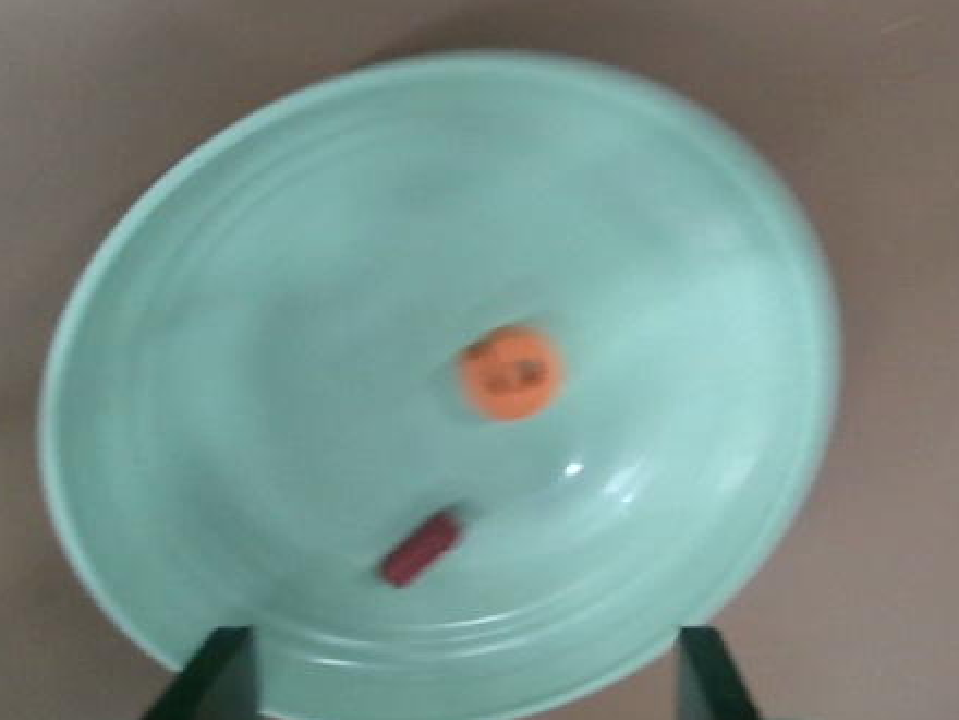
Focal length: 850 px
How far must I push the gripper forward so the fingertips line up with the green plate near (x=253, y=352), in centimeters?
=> 4.9cm.
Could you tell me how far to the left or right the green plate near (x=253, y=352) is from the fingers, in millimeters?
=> Left by 56mm.
